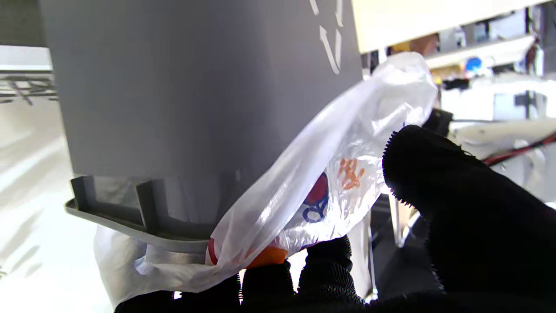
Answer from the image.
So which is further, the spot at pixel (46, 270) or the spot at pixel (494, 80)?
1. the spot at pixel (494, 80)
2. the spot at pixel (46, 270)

1.

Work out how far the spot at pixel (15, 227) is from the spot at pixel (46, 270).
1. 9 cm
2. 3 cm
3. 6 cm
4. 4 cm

3.

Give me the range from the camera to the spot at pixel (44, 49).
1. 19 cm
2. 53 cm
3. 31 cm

3.

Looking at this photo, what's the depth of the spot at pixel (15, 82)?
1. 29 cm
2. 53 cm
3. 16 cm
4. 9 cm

1.

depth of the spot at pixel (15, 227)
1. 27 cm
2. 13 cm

1.

